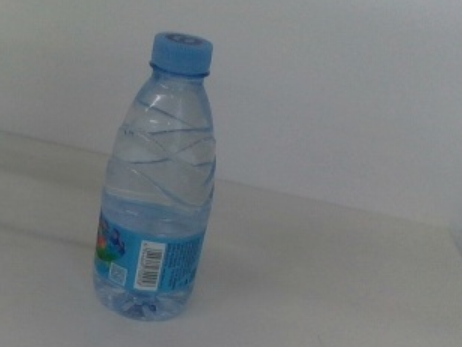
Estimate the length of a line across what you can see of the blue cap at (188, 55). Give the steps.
True size ≈ 3.1 cm
Edge pixels: (154, 48), (211, 60)
Apparent size = √((211 - 154)² + (60 - 48)²) = 58 px
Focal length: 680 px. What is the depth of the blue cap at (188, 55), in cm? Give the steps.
Distance from the camera = focal length · true size / apparent size = 680 · 3.1 / 58 = 36.3 cm
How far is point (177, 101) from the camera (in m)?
0.364
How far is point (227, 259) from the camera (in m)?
0.513
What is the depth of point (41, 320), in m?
0.402
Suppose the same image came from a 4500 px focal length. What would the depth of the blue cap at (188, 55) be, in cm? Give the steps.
Distance from the camera = focal length · true size / apparent size = 4500 · 3.1 / 58 = 240.5 cm
